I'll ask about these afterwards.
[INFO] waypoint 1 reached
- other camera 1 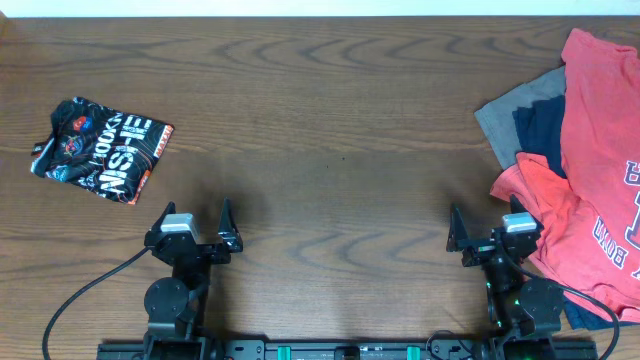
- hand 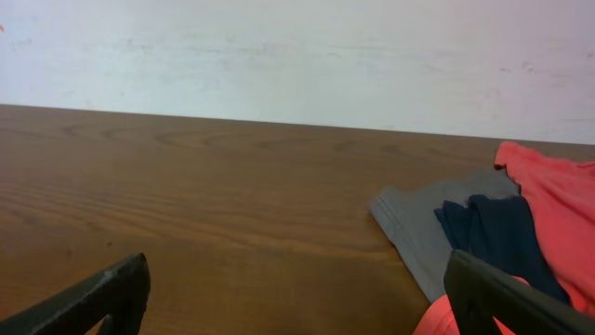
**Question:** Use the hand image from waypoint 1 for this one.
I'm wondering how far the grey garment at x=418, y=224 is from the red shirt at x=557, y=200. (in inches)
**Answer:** 7.4 inches

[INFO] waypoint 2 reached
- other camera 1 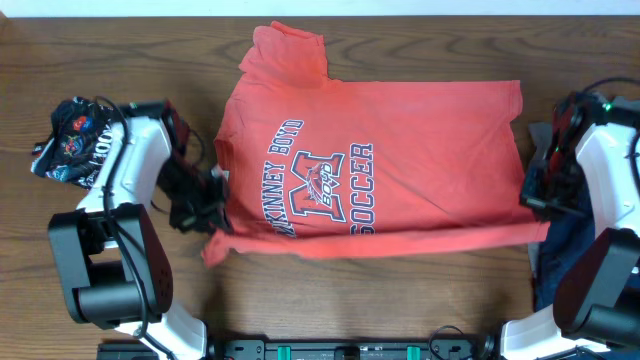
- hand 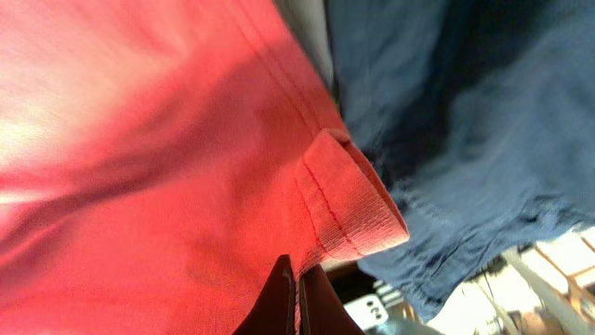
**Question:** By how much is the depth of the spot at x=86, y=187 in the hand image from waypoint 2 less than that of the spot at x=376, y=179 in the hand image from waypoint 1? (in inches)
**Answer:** 11.7 inches

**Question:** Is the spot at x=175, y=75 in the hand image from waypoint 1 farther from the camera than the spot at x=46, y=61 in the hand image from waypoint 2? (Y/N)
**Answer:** Y

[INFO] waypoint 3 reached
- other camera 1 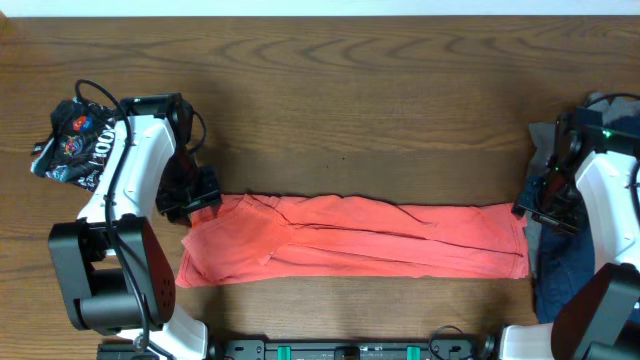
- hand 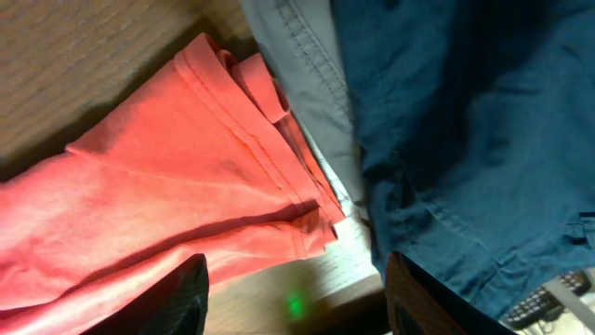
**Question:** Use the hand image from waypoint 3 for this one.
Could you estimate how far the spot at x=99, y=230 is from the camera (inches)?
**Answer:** 7.2 inches

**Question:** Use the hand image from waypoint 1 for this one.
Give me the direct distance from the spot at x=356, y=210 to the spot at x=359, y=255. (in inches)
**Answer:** 2.9 inches

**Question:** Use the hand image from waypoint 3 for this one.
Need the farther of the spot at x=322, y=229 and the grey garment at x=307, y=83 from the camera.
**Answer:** the spot at x=322, y=229

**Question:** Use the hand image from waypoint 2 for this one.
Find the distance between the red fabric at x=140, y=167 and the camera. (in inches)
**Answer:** 5.8 inches

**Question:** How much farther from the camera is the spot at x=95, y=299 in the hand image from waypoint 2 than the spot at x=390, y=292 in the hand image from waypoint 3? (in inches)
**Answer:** 3.2 inches

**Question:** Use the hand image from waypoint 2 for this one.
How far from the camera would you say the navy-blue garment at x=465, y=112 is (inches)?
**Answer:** 5.4 inches

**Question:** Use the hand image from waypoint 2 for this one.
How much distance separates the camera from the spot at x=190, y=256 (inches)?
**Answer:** 6.9 inches

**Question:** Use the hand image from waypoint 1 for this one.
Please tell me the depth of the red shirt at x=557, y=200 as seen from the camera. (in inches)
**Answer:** 14.9 inches

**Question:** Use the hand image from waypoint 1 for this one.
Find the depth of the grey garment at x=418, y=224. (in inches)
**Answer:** 14.0 inches

